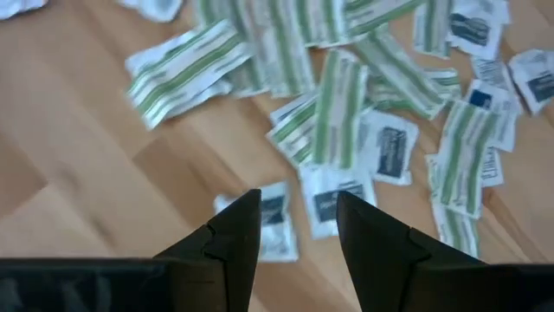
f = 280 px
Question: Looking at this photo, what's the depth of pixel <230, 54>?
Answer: 19.6cm.

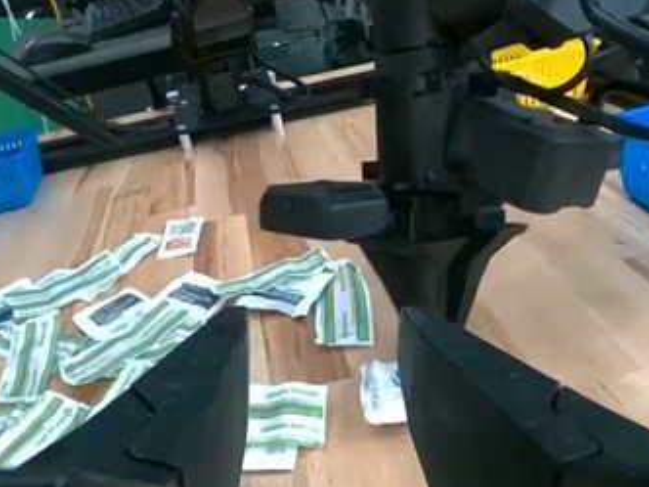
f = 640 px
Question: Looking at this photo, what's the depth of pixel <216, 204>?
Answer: 55.7cm.

